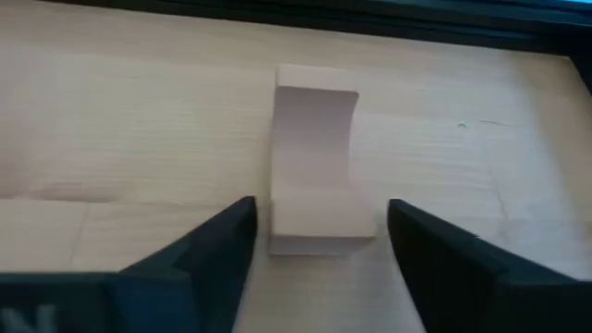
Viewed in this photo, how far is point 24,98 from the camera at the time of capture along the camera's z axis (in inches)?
4.97

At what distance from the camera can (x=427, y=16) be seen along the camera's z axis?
16.3 centimetres

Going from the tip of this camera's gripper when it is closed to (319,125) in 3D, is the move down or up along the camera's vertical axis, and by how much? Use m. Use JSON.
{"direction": "up", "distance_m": 0.033}

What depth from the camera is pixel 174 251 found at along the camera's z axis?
6.8cm

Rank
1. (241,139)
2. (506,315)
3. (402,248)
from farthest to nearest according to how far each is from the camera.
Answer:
(241,139) > (402,248) > (506,315)

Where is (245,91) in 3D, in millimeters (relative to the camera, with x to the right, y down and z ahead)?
(-22, -33, 136)

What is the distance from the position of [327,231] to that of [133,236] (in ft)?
0.23

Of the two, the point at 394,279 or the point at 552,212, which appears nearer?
the point at 394,279

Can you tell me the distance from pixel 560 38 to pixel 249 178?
0.20 m

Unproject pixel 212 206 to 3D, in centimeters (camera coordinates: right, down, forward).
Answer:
(-3.0, 1.5, 11.0)

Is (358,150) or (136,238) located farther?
(358,150)

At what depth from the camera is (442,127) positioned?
13.7 centimetres

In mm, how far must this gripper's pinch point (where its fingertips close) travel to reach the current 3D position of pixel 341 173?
18

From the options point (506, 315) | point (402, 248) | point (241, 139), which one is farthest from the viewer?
point (241, 139)

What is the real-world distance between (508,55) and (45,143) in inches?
9.42

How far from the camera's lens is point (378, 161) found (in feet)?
0.41

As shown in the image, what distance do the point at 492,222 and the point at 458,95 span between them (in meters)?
0.07

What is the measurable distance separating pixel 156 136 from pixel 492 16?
0.18 metres

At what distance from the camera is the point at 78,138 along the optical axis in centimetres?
12.1

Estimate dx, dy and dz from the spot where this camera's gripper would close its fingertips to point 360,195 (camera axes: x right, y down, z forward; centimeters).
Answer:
(1.4, -0.7, 0.4)

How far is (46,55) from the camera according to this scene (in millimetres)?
138

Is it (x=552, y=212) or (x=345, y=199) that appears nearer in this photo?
(x=345, y=199)

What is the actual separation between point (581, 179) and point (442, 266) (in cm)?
11.6

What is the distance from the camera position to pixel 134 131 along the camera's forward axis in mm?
125

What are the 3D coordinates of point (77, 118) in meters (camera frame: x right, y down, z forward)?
(-0.092, -0.019, 0.125)

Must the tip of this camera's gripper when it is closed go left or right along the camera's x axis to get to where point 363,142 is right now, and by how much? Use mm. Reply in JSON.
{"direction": "right", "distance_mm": 19}

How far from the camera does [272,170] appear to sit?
0.361 feet
